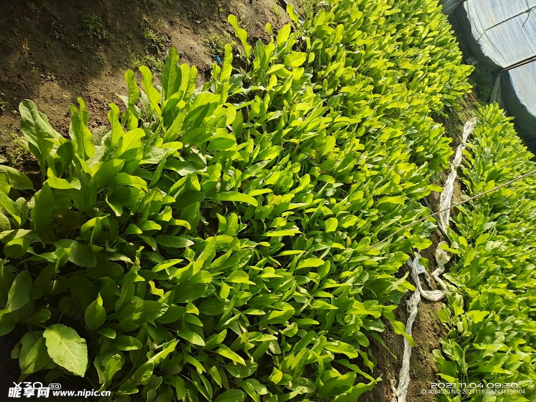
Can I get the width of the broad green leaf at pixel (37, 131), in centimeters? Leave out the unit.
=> 5.6
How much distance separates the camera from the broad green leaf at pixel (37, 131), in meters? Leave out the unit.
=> 0.754
